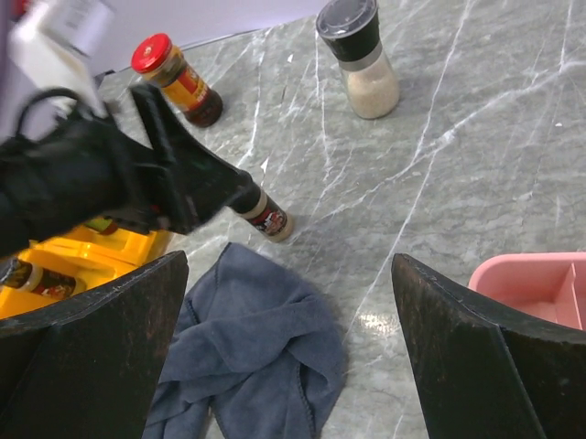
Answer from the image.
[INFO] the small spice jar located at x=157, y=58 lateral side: left
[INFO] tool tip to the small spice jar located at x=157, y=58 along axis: 37.7 cm
